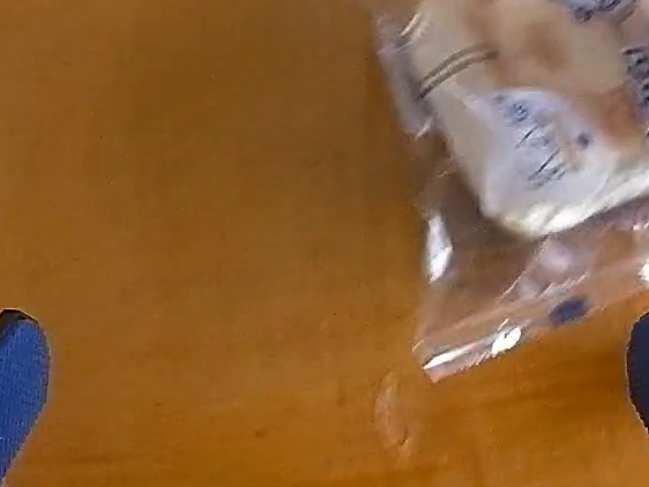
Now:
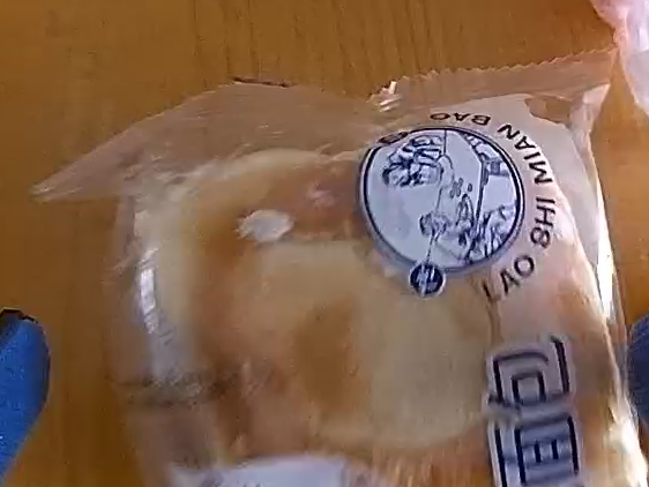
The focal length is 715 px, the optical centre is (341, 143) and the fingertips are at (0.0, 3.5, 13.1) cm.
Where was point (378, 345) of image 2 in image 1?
[569, 41]
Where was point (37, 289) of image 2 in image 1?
[307, 86]
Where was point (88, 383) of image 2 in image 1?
[352, 144]
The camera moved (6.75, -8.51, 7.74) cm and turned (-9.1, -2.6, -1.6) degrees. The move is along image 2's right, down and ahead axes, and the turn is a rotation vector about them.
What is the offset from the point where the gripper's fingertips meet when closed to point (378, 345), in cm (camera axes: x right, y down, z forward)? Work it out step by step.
In image 1: (569, 41)
Lens distortion: small
With the camera's turn undone = (569, 41) rotated by (9.1, 2.6, 1.6) degrees = (619, -74)
Disparity in y = -74 - 345 = -419 px
Pixels from centre = -74 - 143 = -217 px
Depth = (focal length * move down - pixels from centre * move ahead) / disparity = (715 * (-8.51) - (-217) * 7.74) / (-419) = (-6084.65 - (-1679.58)) / (-419) = -4405.07 / (-419) = 10.5 cm
Right of the camera = (x - centre x) * depth / focal length = (378 - 341) * 10.5 / 715 = 0.5 cm
Down from the camera = (y - centre y) * depth / focal length = (345 - 143) * 10.5 / 715 = 3.0 cm
Offset = (right, down, depth) - fingertips = (0.5, 3.0, 10.5) - (0.0, 3.5, 13.1) = (0.5, -0.5, -2.6) cm
Would the fingertips close on that exact spot? maybe
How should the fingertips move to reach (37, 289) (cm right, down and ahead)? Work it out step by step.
In image 1: (307, 86)
Lens distortion: large, but it has little effect on this depth
With the camera's turn undone = (307, 86) rotated by (9.1, 2.6, 1.6) degrees = (342, -31)
Disparity in y = -31 - 289 = -320 px
Pixels from centre = -31 - 143 = -174 px
Depth = (focal length * move down - pixels from centre * move ahead) / disparity = (715 * (-8.51) - (-174) * 7.74) / (-320) = (-6084.65 - (-1346.76)) / (-320) = -4737.89 / (-320) = 14.8 cm
Right of the camera: about -6.8 cm
Down from the camera: about 3.3 cm
Offset = (right, down, depth) - fingertips = (-6.8, 3.3, 14.8) - (0.0, 3.5, 13.1) = (-6.8, -0.2, 1.7) cm
Would the fingertips close on that exact spot? no
